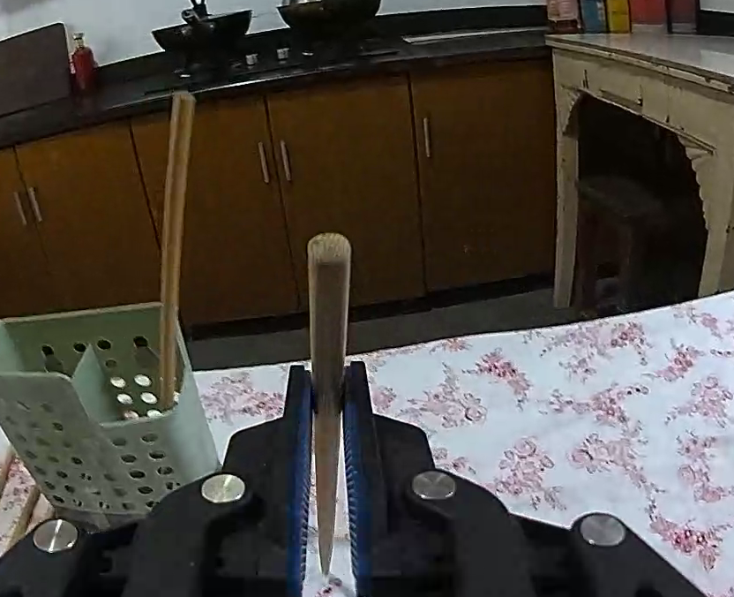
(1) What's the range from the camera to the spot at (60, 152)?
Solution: Roughly 52.1 inches.
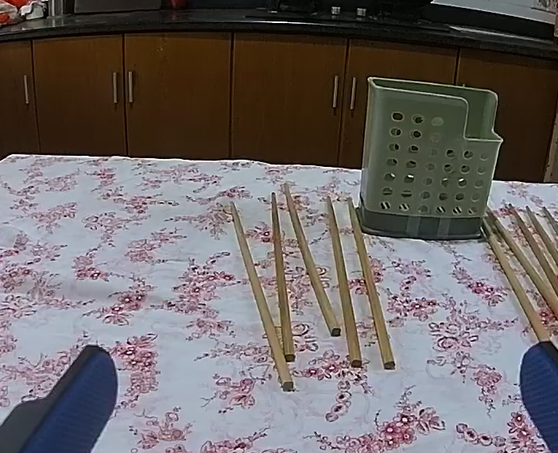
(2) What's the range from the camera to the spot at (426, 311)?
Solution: Roughly 14.2 inches.
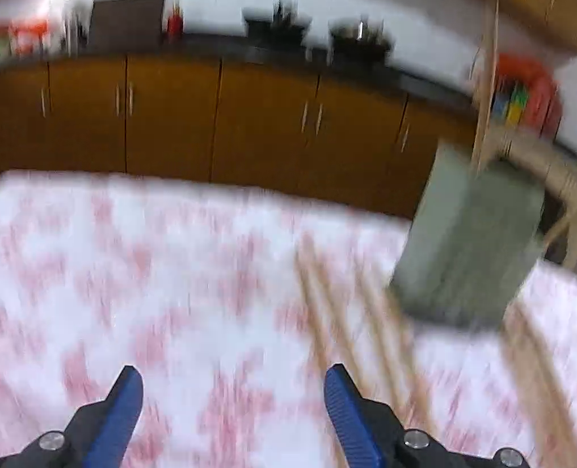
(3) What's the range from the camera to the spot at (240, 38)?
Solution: Roughly 64.7 inches.
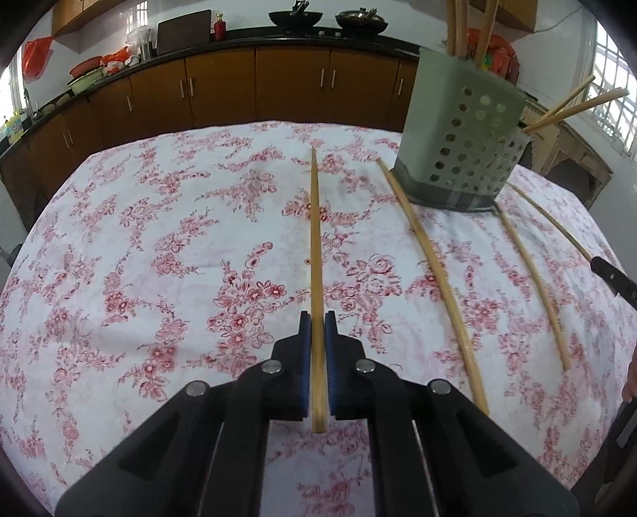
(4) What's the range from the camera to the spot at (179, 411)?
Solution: Roughly 2.0 inches.
